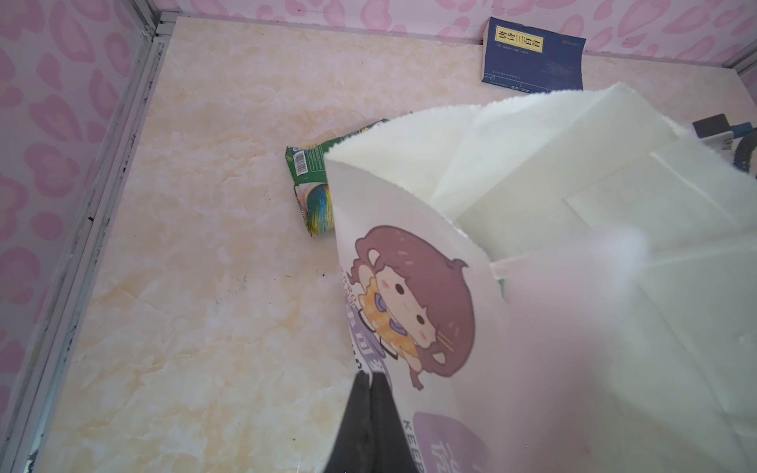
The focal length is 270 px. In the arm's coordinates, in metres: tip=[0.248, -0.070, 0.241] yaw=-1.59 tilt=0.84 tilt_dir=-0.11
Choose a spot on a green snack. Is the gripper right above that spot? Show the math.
Green snack: pixel (303, 158)
Spot straight below the gripper: (346, 359)
Error right in the image ≈ -0.065 m
Error up in the image ≈ 0.239 m
Image right, in the arm's axes = (cos(yaw), sin(yaw)) = (cos(-1.59), sin(-1.59)) = (-0.019, -1.000)
Image up, in the arm's axes = (-sin(yaw), cos(yaw)) = (1.000, -0.019)
Move = error right * image right + error up * image up = -0.065 * (-0.019, -1.000) + 0.239 * (1.000, -0.019) = (0.240, 0.060) m
Target = tip + move = (0.248, -0.070) + (0.240, 0.060) = (0.488, -0.010) m
Distance to move = sqrt(0.240^2 + 0.060^2) = 0.247 m
Lined up (within 0.02 m)? 0.247 >= 0.02, so no
